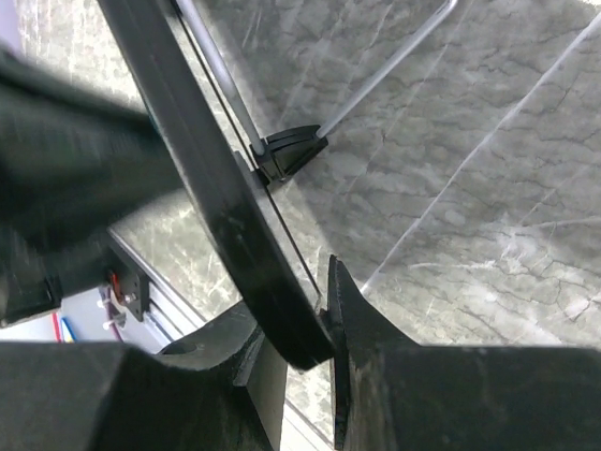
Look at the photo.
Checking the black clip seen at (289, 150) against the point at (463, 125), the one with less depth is the point at (463, 125).
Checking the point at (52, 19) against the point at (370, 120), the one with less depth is the point at (370, 120).
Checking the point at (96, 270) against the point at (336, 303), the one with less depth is the point at (336, 303).
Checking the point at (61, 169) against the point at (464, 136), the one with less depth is the point at (61, 169).
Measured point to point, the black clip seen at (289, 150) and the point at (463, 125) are 9.1 centimetres apart.
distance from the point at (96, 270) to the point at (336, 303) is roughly 50.1 centimetres
